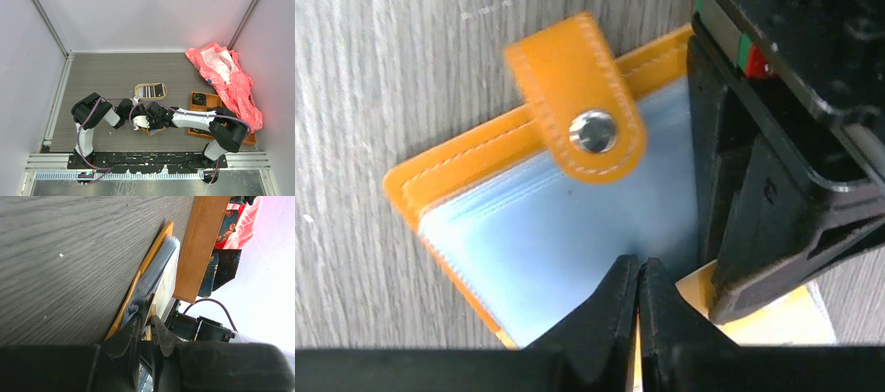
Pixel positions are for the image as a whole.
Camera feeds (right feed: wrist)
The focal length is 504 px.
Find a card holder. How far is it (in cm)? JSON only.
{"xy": [508, 225], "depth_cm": 13.1}
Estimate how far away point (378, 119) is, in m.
0.123
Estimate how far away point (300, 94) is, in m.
0.116
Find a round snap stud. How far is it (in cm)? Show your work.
Position in the image: (596, 129)
Edge pixels: (570, 132), (616, 132)
Size in pixels = 616 − 570 = 46 px
Real size ≈ 1.1 cm
Distance = focal length × real size ÷ size in pixels = 504 × 1.1 ÷ 46 = 12.1 cm
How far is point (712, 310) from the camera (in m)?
0.146
